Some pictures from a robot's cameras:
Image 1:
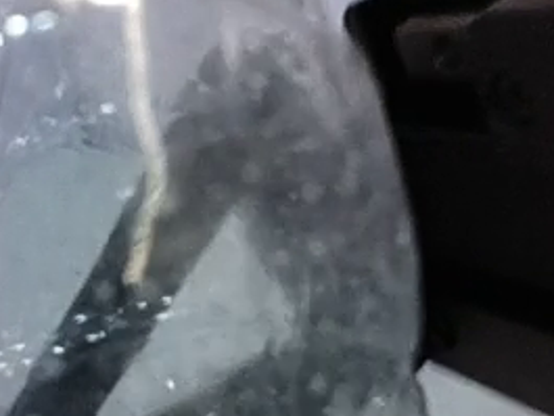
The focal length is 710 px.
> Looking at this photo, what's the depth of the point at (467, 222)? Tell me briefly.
Around 11.1cm.
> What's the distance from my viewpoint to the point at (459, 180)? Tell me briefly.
The point at (459, 180) sits about 10.8cm away.
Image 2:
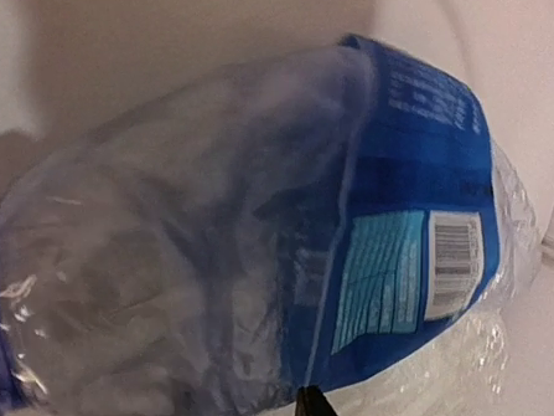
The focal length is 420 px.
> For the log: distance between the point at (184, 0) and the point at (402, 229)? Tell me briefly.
Estimated: 7.3cm.
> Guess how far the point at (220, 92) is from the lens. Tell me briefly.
The depth is 8.4cm.
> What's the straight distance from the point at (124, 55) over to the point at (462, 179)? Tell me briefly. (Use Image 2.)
It comes to 9.0cm.
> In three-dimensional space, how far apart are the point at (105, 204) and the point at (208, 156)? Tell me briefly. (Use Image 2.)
About 2.3cm apart.
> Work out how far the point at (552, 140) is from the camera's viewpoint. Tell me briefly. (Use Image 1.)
Roughly 7.9cm from the viewpoint.
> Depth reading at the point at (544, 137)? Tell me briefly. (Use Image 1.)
Approximately 8.0cm.
